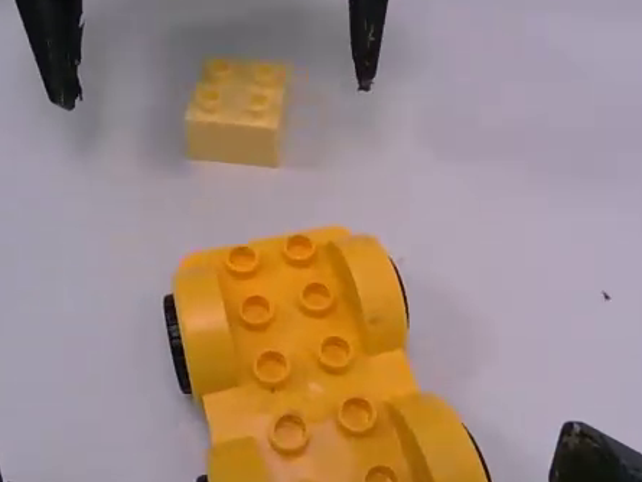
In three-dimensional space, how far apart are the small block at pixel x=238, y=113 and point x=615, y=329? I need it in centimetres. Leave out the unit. 13.7
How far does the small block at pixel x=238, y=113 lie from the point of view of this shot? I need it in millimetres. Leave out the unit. 193
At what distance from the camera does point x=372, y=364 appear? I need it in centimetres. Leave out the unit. 14.1
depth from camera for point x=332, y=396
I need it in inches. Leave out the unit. 5.3
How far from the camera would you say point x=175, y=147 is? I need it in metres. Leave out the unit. 0.207
